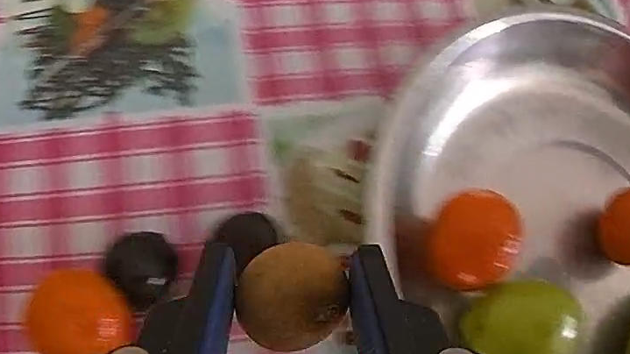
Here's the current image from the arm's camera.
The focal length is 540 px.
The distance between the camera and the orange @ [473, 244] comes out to 18.7 cm.
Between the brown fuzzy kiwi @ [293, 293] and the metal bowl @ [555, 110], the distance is 20.6 cm.
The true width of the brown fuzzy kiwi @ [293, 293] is 2.7 cm.
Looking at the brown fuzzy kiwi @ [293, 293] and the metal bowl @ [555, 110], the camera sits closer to the brown fuzzy kiwi.
